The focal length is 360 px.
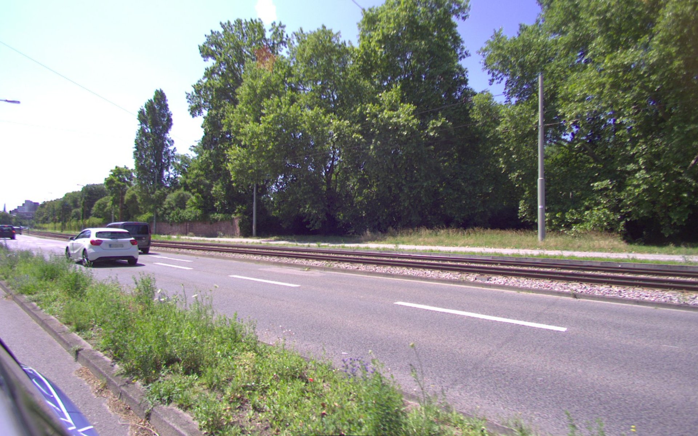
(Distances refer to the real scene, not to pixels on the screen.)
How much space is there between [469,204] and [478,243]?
9445 mm

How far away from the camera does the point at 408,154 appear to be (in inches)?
1146

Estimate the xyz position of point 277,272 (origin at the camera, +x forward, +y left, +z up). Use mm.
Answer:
(12747, 2314, -1902)

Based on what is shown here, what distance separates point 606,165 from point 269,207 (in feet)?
107

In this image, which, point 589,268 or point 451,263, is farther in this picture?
point 451,263

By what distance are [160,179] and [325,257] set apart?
50.6m

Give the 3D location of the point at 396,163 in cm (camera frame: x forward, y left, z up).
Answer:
(3602, -527, 513)

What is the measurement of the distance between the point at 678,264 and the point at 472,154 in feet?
95.7

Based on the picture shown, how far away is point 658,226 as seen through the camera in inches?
1071

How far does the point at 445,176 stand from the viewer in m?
31.3

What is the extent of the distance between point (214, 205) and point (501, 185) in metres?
31.9

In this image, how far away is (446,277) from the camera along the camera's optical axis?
1097 centimetres

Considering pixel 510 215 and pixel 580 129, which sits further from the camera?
pixel 510 215

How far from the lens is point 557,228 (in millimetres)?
26012

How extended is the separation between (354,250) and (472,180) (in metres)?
15.3

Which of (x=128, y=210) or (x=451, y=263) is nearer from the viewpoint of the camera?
(x=451, y=263)

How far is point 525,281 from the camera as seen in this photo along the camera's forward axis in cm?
991

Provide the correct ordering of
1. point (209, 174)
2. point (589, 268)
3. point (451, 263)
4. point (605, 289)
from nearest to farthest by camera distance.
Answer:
point (605, 289)
point (589, 268)
point (451, 263)
point (209, 174)

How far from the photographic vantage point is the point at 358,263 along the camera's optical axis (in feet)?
47.1

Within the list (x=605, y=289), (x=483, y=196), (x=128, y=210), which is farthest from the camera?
(x=128, y=210)

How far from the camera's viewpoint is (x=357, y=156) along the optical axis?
29.5 metres

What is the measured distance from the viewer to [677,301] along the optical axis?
283 inches

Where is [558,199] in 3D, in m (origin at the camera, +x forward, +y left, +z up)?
(26.93, -15.93, 1.25)
